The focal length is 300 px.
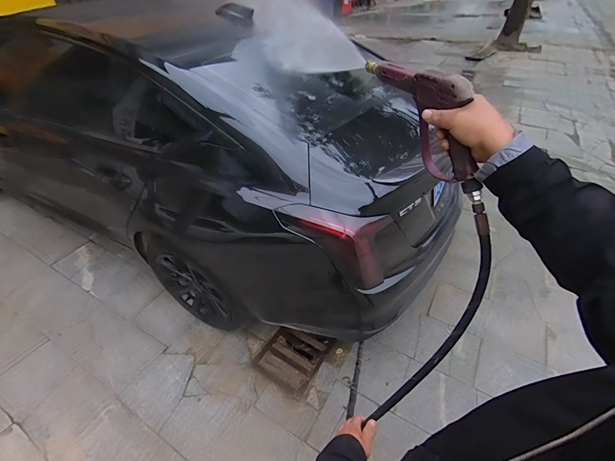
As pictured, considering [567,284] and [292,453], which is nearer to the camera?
[567,284]

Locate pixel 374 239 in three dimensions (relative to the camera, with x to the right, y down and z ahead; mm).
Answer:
(246, 32, 1087)

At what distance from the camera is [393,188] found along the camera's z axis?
1.088 meters

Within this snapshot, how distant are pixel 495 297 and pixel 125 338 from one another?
230.6 centimetres

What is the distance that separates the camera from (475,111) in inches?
18.41

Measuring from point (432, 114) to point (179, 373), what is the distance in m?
1.745

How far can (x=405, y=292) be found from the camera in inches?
57.06

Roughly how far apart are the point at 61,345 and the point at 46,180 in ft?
3.611

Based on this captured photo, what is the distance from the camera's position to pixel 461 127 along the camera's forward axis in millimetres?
467

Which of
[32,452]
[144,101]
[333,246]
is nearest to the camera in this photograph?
[333,246]

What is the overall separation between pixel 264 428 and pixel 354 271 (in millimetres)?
926

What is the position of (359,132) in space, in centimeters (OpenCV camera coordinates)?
(44.2, -82.5, 250.3)

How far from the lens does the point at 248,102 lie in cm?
119.3

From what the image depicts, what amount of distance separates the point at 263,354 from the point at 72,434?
0.938m

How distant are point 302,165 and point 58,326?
1873 millimetres

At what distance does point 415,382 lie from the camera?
2.025 ft

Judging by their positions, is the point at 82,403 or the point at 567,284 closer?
the point at 567,284

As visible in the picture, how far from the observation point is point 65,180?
1.896m

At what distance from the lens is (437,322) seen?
1.784 metres

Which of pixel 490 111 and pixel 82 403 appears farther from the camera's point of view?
pixel 82 403

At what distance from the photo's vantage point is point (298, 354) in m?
1.666

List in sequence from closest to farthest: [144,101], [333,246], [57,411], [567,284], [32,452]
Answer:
[567,284] → [333,246] → [32,452] → [57,411] → [144,101]

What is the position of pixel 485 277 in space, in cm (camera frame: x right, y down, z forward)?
(32.1, 8.5, 53.6)
